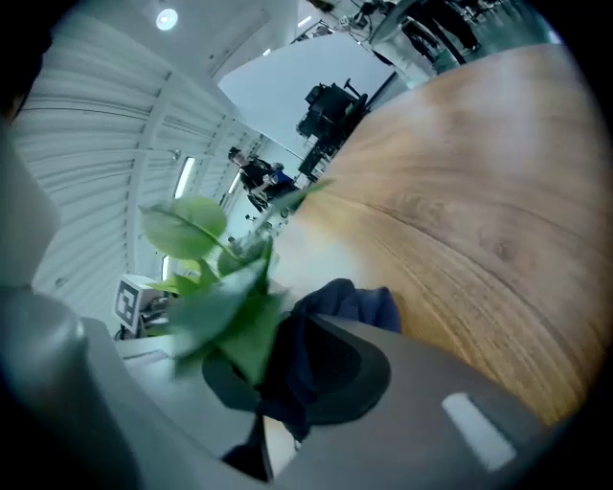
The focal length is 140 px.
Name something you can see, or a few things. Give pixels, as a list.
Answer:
- dark blue cloth [351,304]

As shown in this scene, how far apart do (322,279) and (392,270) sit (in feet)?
0.42

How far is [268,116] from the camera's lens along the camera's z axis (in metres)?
2.46

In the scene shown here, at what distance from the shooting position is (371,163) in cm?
30.2

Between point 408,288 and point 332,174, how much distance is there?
1.709ft

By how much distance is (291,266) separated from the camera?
0.42 meters

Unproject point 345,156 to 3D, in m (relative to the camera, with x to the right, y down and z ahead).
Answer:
(0.161, -0.334, 0.517)

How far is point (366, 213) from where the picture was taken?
23.2cm

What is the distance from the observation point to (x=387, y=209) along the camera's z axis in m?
0.19

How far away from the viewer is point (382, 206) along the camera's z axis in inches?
8.00

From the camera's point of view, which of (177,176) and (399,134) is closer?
(399,134)

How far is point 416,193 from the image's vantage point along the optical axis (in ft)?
0.51

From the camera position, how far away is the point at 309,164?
4.970ft

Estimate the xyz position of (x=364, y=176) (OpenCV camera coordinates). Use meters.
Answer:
(0.136, -0.146, 0.301)

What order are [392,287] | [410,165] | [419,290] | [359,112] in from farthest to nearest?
[359,112]
[410,165]
[392,287]
[419,290]

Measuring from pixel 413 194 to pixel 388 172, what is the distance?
9.5cm

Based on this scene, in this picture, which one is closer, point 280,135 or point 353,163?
point 353,163

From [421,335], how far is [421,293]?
0.117 feet
